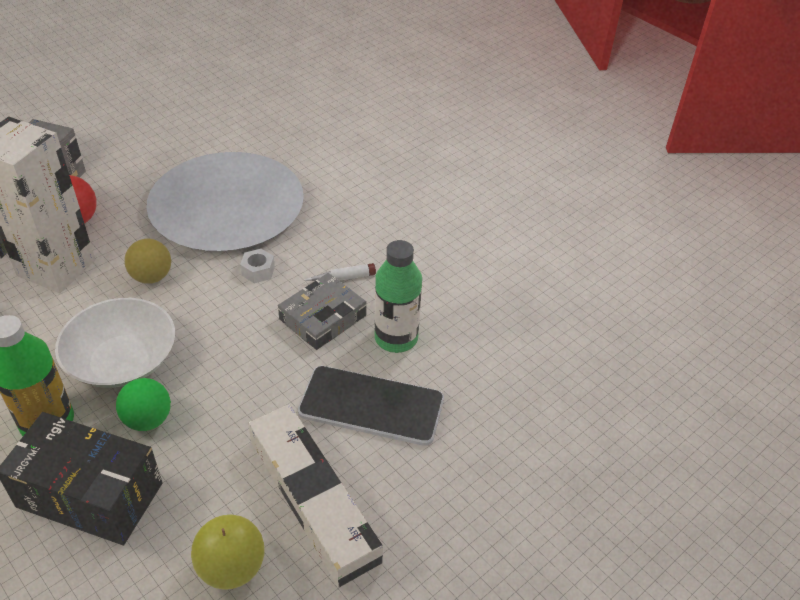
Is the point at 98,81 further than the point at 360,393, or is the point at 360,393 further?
the point at 98,81

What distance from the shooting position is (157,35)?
151.4 cm

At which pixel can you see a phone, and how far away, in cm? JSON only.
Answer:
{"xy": [372, 405], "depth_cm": 95.5}

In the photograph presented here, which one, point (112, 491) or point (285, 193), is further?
point (285, 193)

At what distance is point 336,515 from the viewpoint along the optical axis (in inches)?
32.56

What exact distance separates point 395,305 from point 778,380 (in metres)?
0.463

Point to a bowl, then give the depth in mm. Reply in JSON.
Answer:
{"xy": [115, 342], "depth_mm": 1012}

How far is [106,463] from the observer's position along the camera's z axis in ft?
2.701

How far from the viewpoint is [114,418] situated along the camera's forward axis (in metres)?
0.942

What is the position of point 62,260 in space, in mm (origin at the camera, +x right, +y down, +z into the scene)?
(-416, -49, 1052)

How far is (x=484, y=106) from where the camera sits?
1.391m

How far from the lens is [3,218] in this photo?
39.73 inches

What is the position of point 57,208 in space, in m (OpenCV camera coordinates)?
(-0.406, -0.108, 1.013)

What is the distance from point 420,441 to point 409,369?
0.107m

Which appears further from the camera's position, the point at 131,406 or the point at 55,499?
the point at 131,406

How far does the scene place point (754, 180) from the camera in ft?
4.190

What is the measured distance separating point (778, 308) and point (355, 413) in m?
0.564

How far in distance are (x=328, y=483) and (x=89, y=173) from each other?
2.144 feet

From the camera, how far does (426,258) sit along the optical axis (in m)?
1.136
